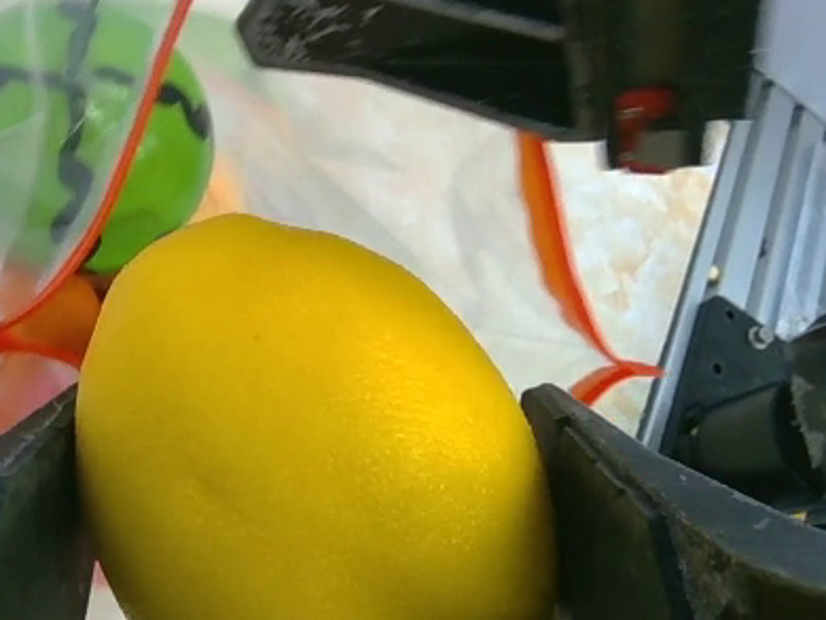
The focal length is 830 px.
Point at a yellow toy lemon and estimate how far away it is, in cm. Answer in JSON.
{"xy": [316, 500], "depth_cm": 9.9}
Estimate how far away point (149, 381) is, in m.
0.108
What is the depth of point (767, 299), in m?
0.509
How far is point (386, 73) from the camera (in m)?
0.170
